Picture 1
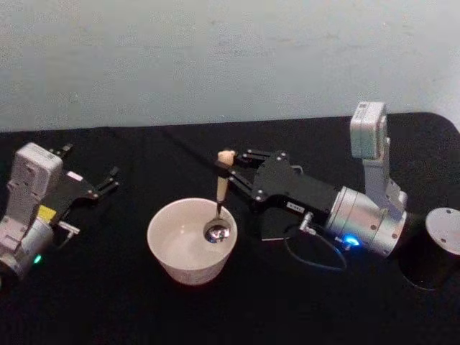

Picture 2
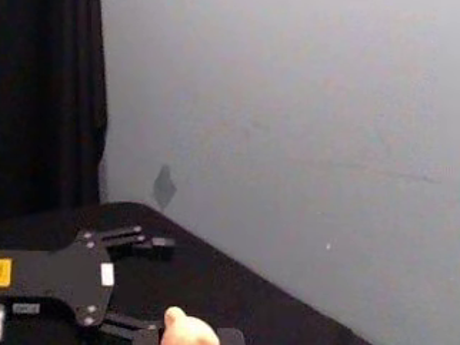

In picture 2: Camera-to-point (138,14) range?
about 33.9 inches
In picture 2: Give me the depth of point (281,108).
about 25.2 inches
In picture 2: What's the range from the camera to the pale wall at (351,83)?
about 22.1 inches
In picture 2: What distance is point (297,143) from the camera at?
about 24.8 inches
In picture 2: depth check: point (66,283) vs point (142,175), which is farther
point (142,175)
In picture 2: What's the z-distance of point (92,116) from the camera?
about 39.0 inches
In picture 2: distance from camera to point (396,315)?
about 21.9 inches
